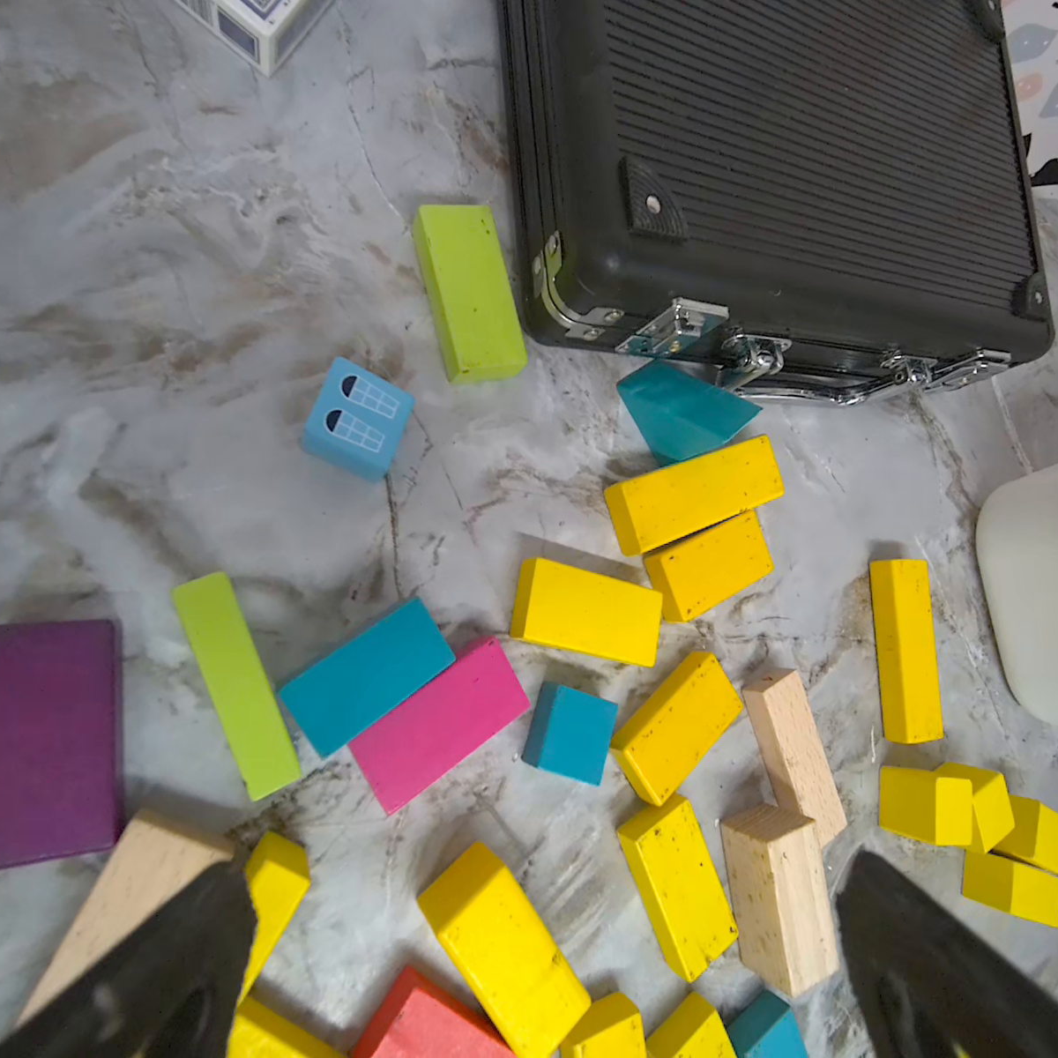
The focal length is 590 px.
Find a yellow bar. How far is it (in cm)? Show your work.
Pixel: (704, 490)
Edges: (684, 462), (707, 527)
Apparent size = sqrt((707 - 684)^2 + (527 - 462)^2) = 69 px
True size ≈ 2.9 cm
Depth = focal length * true size / apparent size = 590 * 2.9 / 69 = 24.8 cm
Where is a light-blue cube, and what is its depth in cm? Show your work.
Pixel: (357, 420)
Edges: (338, 465), (378, 377)
Apparent size = sqrt((378 - 338)^2 + (465 - 377)^2) = 97 px
True size ≈ 3.1 cm
Depth = focal length * true size / apparent size = 590 * 3.1 / 97 = 18.9 cm
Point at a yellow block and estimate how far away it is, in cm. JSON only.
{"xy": [493, 935], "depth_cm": 19.1}
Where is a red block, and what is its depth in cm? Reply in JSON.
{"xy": [422, 1023], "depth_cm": 19.2}
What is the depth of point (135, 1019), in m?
0.069
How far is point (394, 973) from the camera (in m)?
0.204
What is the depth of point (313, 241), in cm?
21.8
